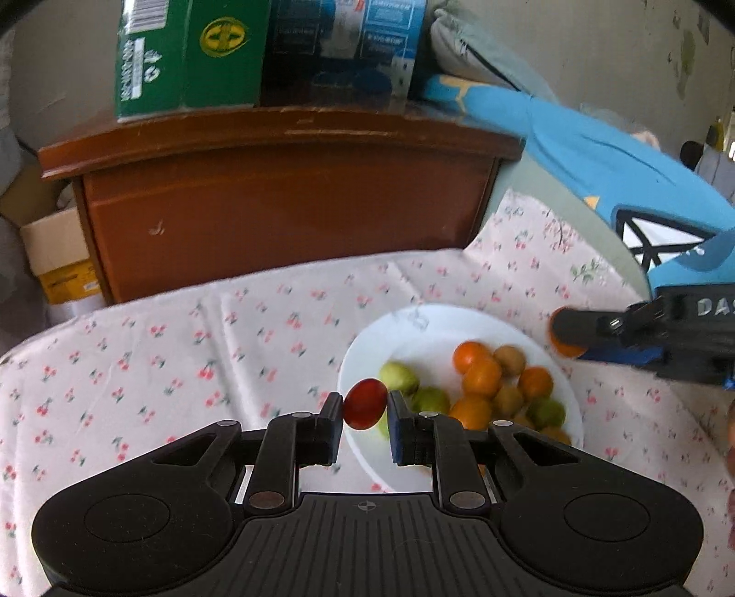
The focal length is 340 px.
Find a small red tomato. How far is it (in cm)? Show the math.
Pixel: (365, 404)
Edge pixels: (350, 427), (380, 381)
Size in pixels = √((380 - 350)² + (427 - 381)²) = 55 px
Real size ≈ 2.4 cm
Distance from the camera = focal length · real size / size in pixels = 340 · 2.4 / 55 = 14.8 cm
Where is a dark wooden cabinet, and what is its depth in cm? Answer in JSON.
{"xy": [285, 202], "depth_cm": 29.2}
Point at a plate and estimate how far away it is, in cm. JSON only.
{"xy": [414, 322], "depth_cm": 30.1}
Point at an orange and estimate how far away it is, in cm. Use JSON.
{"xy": [568, 352], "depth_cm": 16.0}
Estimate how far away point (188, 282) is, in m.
0.30
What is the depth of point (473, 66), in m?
0.36
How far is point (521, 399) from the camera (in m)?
0.24
